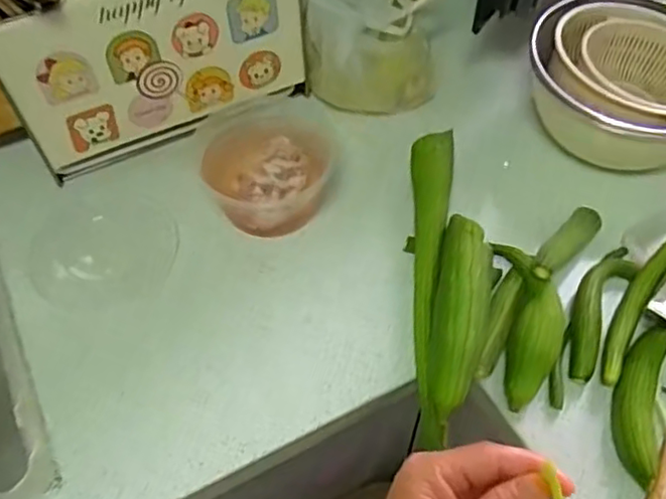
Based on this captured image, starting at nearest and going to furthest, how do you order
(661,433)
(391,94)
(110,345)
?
1. (661,433)
2. (110,345)
3. (391,94)

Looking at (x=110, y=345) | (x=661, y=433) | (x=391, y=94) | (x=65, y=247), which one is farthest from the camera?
(x=391, y=94)

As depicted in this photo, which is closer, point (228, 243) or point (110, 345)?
point (110, 345)

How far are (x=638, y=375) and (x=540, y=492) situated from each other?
351 mm

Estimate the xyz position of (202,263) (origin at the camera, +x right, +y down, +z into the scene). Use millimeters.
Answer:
(-155, 17, 738)

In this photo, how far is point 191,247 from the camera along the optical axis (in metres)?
0.75

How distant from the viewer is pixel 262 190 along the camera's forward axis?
0.71 metres

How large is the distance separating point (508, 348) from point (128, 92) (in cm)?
51.9

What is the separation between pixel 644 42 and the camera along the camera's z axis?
0.78 m

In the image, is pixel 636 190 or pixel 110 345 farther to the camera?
pixel 636 190

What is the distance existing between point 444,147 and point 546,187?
0.468 feet

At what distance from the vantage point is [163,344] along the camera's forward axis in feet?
2.23

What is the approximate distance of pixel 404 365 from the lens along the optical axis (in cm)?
65.2

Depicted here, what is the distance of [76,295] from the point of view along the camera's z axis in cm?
71.8

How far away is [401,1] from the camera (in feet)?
2.83

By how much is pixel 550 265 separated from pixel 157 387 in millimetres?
426

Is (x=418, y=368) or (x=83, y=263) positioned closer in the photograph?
(x=418, y=368)

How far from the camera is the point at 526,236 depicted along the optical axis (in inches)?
29.19

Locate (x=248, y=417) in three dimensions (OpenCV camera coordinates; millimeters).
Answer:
(-85, 169, 625)

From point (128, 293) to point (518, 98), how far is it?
57.6 centimetres

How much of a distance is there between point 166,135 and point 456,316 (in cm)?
45.3

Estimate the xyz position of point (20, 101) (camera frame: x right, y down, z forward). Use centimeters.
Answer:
(-34.2, -16.2, 68.4)

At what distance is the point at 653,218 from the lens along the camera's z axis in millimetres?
758
